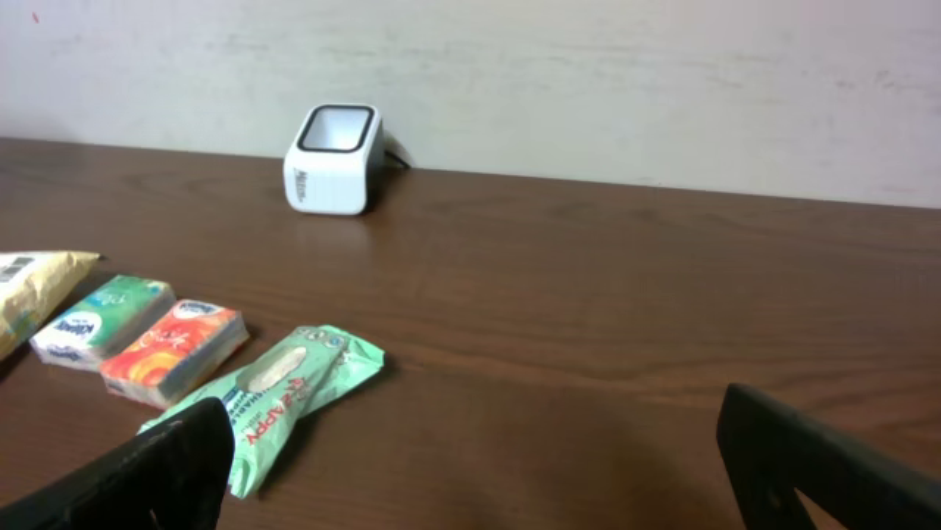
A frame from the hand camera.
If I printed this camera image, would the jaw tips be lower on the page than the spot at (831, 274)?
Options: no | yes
yes
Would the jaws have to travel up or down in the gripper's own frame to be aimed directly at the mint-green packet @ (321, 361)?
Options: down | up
down
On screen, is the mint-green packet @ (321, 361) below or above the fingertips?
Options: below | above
above
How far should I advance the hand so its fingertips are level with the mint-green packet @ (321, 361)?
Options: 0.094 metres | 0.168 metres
0.168 metres
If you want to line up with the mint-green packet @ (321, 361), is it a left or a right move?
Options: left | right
left
